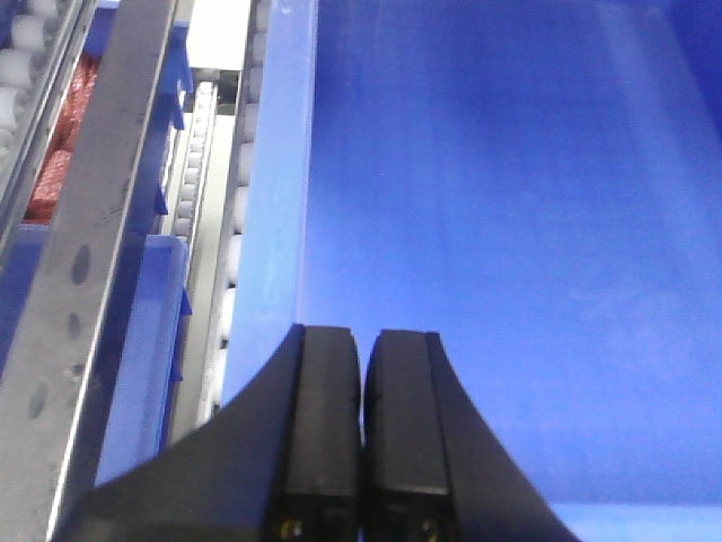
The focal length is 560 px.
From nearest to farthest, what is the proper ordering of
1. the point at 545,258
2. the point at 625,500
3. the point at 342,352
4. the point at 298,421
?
1. the point at 298,421
2. the point at 342,352
3. the point at 625,500
4. the point at 545,258

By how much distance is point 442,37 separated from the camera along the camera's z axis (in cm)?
42.9

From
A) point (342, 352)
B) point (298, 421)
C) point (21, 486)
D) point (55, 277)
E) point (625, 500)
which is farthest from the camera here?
point (625, 500)

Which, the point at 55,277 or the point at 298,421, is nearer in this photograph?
the point at 298,421

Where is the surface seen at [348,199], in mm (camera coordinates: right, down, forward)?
(0, -31, 372)

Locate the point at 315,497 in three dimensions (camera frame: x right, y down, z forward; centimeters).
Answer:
(-0.4, 3.4, 7.4)

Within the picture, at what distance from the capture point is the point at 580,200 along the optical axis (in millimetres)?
362

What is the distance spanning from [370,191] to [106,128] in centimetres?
16.6

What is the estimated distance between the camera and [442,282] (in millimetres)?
352

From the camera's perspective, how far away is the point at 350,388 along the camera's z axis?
0.099 m

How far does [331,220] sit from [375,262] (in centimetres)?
4.3

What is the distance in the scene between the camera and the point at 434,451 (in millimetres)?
81

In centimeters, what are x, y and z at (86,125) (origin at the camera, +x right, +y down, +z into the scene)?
(-14.3, -6.5, 30.7)

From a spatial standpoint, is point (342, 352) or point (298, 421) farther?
point (342, 352)

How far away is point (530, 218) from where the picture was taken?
36.2 cm

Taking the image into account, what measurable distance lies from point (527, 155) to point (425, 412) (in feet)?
0.993

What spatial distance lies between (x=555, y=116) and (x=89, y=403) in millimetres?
324

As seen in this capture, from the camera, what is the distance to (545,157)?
36.1cm

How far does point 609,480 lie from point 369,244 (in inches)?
7.36

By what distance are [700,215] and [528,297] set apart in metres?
0.155

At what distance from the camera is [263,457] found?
74mm

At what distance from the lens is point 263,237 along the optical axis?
180 mm

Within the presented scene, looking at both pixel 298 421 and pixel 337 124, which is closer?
pixel 298 421
